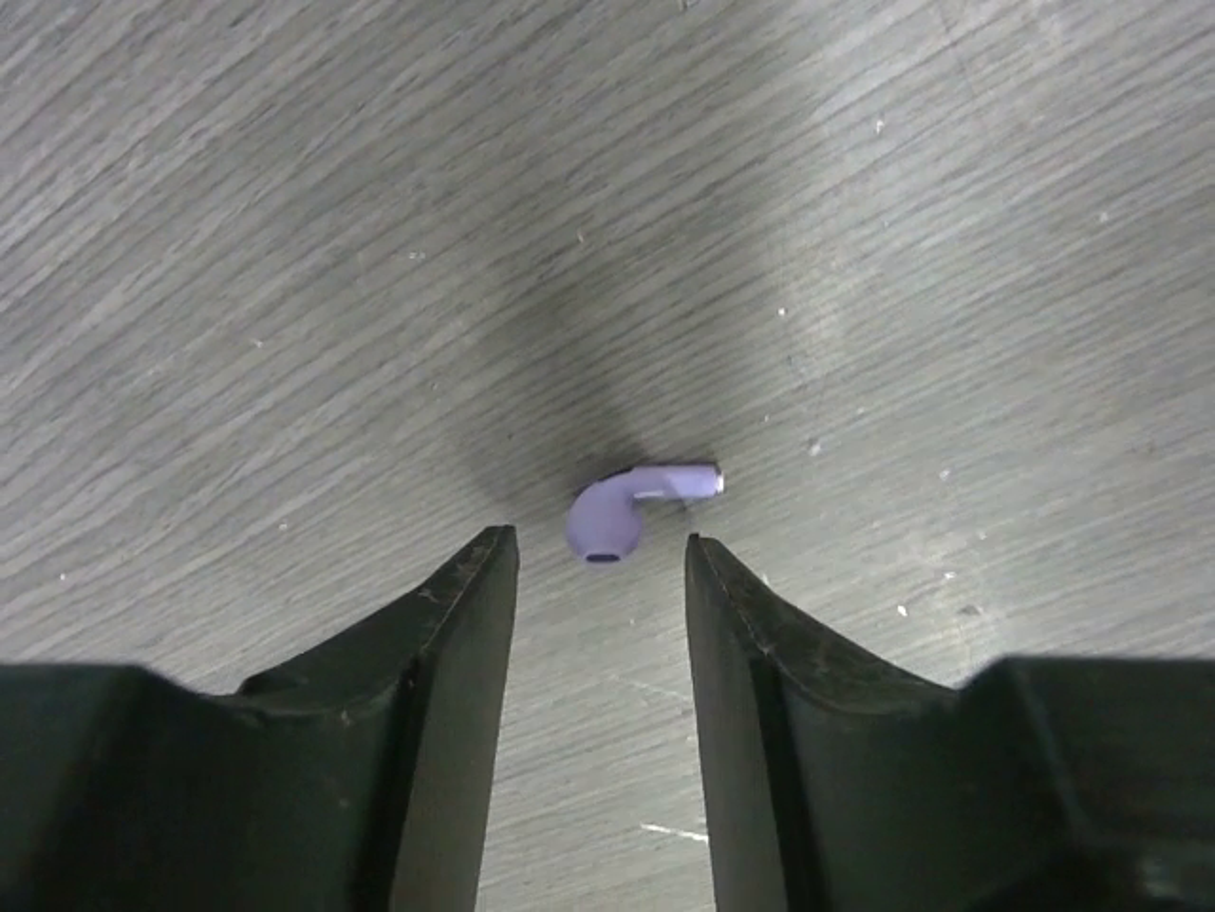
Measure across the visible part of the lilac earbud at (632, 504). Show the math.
Actual size ≈ 3.0 cm
Edge pixels: (570, 546), (690, 466)
Apparent size = √((690 − 570)² + (546 − 466)²) = 144 px
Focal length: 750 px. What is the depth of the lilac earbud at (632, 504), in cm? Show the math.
Distance = focal length × actual size ÷ apparent size = 750 × 3.0 ÷ 144 = 15.6 cm
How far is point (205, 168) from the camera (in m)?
0.12
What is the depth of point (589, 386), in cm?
14.0
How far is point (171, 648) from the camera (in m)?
0.18
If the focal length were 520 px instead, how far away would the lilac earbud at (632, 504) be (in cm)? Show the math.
Distance = focal length × actual size ÷ apparent size = 520 × 3.0 ÷ 144 = 10.8 cm
